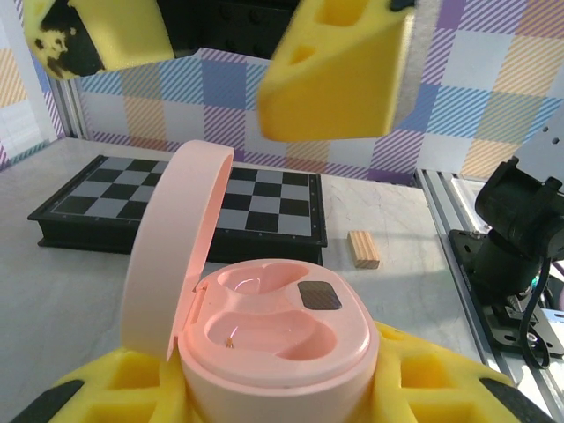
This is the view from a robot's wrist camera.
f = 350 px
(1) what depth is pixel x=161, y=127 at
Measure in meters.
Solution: It's about 0.744 meters away.
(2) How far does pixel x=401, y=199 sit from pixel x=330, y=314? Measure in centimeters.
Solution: Just about 55.5 centimeters.
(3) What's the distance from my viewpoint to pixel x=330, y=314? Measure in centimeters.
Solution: 6.9 centimeters.
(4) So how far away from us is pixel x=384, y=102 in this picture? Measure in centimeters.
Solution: It's roughly 8.4 centimeters from the lens.
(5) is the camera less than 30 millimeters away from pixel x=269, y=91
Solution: no
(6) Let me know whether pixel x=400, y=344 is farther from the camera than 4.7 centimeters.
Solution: yes
